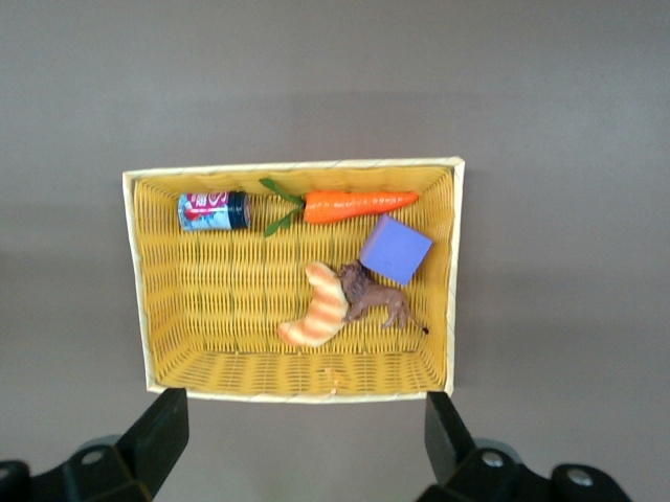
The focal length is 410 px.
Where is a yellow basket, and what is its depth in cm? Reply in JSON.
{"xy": [217, 290], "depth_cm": 54.7}
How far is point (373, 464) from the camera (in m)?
0.584
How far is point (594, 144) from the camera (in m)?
0.499
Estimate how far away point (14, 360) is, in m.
0.581
